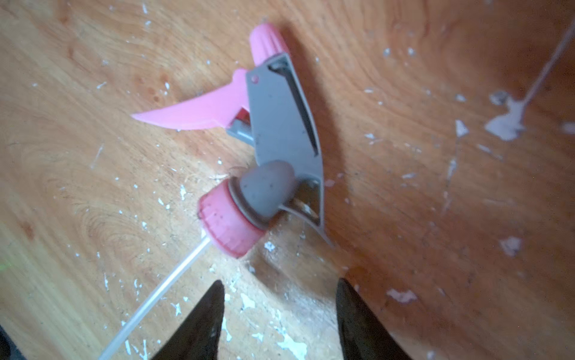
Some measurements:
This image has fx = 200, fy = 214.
> Distance and direction, both horizontal and vertical, from the gripper's aim to the pink-and-grey spray nozzle seen at 280,133?
(a) left: 0 cm, then down: 6 cm
(b) left: 0 cm, then up: 6 cm
b
> The pink-and-grey spray nozzle seen at 280,133 is how far from the camera?
(a) 9 cm
(b) 12 cm
a
